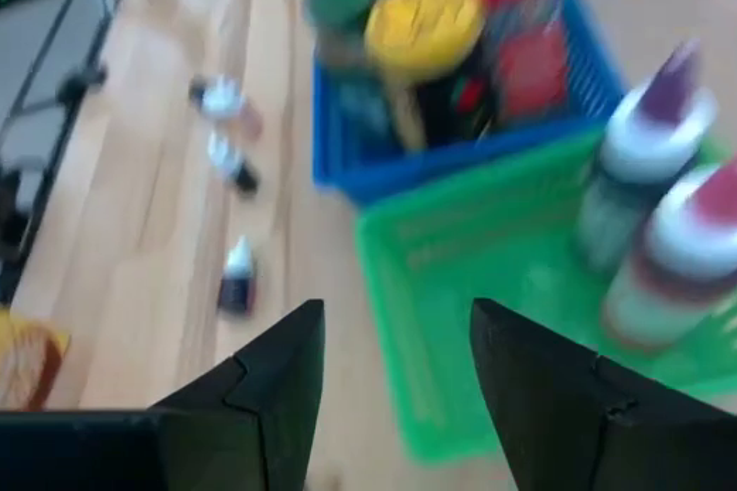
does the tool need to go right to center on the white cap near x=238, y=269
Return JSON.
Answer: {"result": false}
